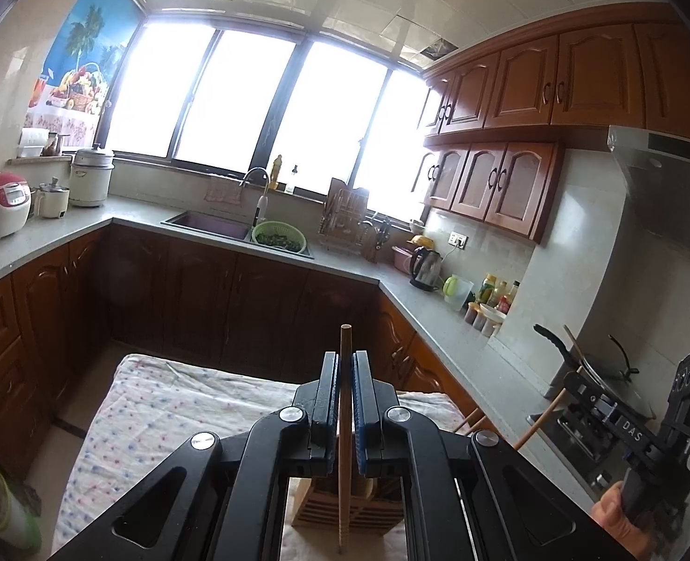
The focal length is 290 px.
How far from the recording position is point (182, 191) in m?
1.578

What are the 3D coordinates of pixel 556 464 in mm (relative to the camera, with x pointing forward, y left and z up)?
(425, -492, -421)

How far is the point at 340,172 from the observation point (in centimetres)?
196.8

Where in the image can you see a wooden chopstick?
(344,446)

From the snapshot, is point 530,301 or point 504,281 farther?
point 504,281

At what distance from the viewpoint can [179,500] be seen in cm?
3.8

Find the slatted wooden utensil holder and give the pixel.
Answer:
[348,509]

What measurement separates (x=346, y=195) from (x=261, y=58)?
4.086 feet

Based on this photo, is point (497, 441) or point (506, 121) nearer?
point (497, 441)

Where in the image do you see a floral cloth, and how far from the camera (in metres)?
(169,400), 0.410 metres

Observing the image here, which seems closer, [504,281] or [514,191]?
[514,191]

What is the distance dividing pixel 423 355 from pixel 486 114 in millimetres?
1129

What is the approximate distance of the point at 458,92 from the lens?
4.335ft

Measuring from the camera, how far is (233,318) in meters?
1.371

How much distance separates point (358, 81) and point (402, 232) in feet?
3.929

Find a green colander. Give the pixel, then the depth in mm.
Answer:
[279,237], 1578 mm

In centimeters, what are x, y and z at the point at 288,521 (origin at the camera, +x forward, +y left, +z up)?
(28.8, 7.7, -33.1)

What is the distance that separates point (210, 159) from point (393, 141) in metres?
1.343

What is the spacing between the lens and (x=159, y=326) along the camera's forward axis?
50.81 inches

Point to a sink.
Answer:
[211, 225]

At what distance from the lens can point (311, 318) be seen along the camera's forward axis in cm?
145.7

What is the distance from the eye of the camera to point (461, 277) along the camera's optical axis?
1.652 metres

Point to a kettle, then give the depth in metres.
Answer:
(426, 269), 1.575 metres
